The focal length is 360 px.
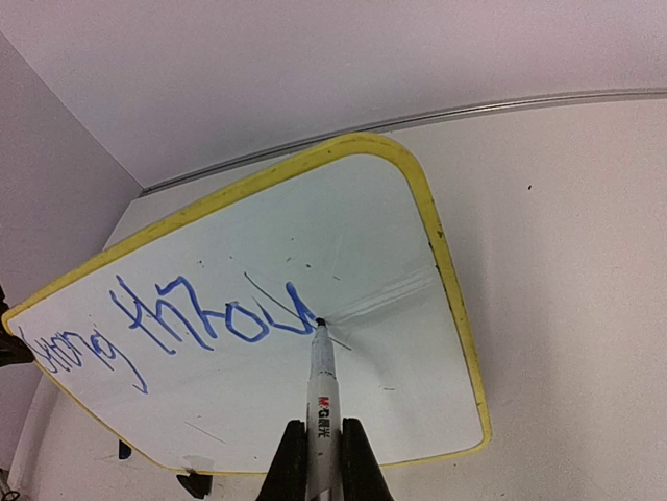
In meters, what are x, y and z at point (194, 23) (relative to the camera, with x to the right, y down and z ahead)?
(-0.198, -0.345, 0.442)

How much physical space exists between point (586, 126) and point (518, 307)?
25.6cm

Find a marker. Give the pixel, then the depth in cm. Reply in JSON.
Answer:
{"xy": [321, 389], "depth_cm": 10.4}

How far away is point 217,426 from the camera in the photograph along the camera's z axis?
20.8 centimetres

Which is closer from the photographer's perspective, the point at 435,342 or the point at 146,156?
the point at 435,342

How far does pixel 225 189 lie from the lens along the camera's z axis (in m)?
0.117

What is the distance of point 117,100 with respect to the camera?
59.7 cm

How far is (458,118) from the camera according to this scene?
0.447 meters

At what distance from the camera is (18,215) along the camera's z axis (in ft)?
1.771

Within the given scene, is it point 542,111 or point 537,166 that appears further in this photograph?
point 542,111

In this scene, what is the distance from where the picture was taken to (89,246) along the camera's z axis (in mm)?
691

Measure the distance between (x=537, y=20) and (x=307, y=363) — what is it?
46.8 cm

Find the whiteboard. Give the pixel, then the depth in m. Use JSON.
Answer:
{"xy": [354, 235], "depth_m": 0.120}

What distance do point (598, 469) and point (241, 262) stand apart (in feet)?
0.859

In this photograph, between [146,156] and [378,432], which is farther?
[146,156]

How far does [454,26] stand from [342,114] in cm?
22.7

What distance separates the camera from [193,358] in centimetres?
16.9

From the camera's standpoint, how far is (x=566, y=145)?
33.1 cm

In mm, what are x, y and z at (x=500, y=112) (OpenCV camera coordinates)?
(234, -187, 417)
